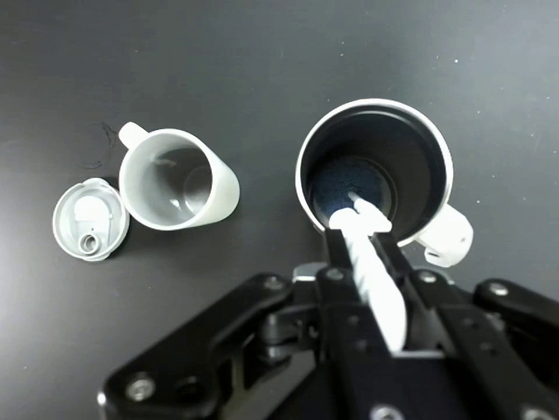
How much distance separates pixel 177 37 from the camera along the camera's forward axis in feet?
1.628

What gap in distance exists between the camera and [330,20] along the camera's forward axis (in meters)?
0.476

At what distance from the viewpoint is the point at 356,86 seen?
470 mm

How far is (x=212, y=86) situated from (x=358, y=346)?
1.460ft

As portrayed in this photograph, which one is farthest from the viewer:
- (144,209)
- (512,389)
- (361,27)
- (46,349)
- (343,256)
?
(46,349)

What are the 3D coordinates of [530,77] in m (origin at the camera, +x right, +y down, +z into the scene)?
(0.263, -0.139, 0.448)

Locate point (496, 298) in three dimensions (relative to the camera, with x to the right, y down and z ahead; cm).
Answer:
(5.9, 2.4, 11.6)

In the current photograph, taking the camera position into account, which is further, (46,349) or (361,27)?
(46,349)

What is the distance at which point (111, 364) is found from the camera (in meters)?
0.494

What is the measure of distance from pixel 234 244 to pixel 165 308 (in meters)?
0.110

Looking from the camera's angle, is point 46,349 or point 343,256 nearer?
point 343,256

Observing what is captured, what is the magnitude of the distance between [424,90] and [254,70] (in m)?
0.189

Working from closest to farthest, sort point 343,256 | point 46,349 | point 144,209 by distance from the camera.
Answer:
1. point 343,256
2. point 144,209
3. point 46,349

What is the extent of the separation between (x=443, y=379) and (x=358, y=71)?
0.428m

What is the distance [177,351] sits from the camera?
0.306ft

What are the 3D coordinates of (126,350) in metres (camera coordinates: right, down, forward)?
(-0.176, 0.162, 0.493)

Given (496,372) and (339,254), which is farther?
(339,254)

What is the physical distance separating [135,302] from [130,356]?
0.205 feet

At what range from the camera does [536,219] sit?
443mm

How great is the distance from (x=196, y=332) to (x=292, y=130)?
397 millimetres

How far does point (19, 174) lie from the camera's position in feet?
1.691

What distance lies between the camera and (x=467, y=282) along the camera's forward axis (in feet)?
1.473

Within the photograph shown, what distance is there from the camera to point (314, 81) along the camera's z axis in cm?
47.6
